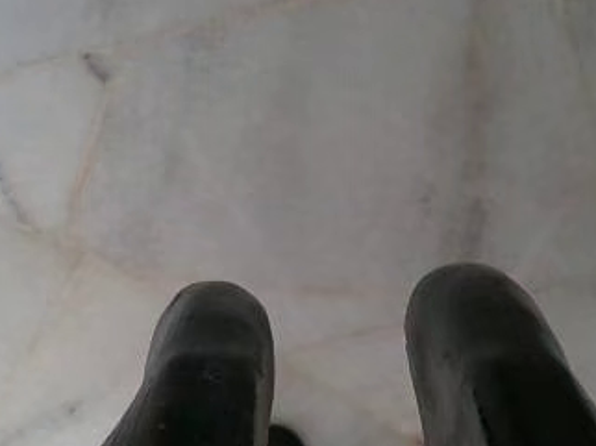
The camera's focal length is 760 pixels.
Quick one: depth of the point at 465,102?
Answer:
approx. 69 cm
What's the distance between the point at 13,52 and the point at 265,61?
Answer:
approx. 22 cm
Find the distance between the point at 226,73 and the camera.
Answer:
approx. 68 cm
The point at 124,432 and the point at 76,322: which one is nearer to the camera?
Answer:
the point at 124,432
In this image, is the point at 265,61 over 37 cm away from the camera? True or false?
Answer:
true
Say how far the point at 226,73 is from the point at 465,102.
Answer:
approx. 22 cm
